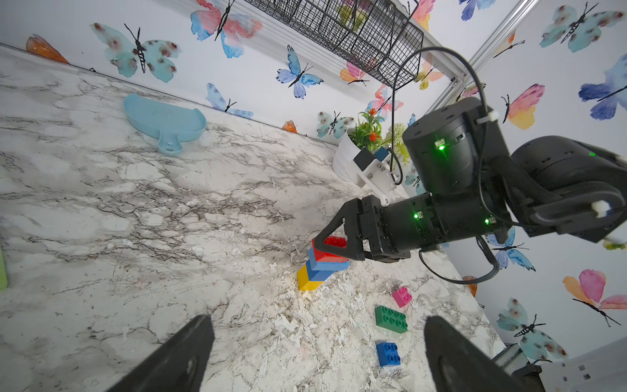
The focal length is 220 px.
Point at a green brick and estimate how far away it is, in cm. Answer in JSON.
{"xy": [390, 319], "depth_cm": 42.9}
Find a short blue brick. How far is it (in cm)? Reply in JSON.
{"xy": [316, 275], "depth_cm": 34.4}
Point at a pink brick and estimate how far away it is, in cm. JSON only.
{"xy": [401, 296], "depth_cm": 48.1}
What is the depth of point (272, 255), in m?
0.409
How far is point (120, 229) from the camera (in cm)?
31.6
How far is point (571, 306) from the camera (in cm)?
54.3
